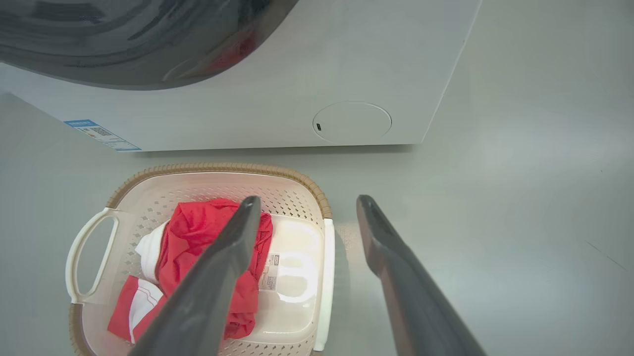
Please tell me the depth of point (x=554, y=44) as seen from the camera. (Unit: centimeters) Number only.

42.4

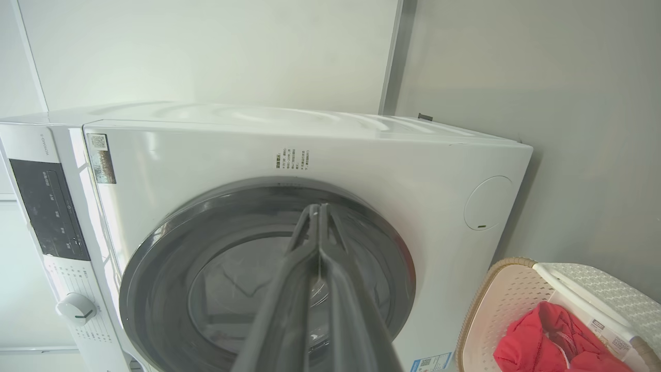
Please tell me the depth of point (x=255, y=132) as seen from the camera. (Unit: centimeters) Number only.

35.8

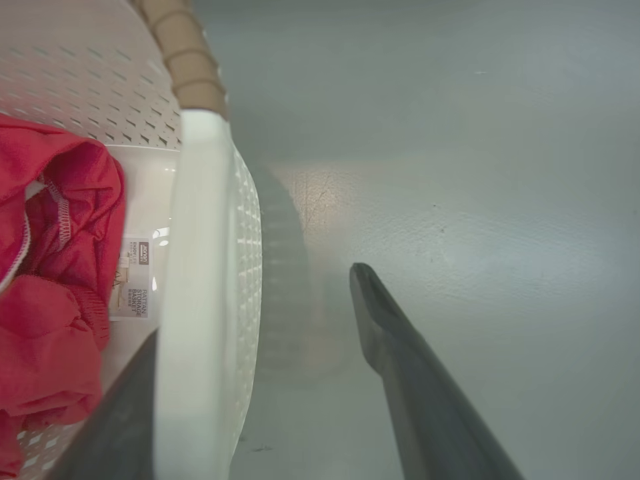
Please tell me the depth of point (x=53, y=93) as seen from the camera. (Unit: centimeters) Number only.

15.2

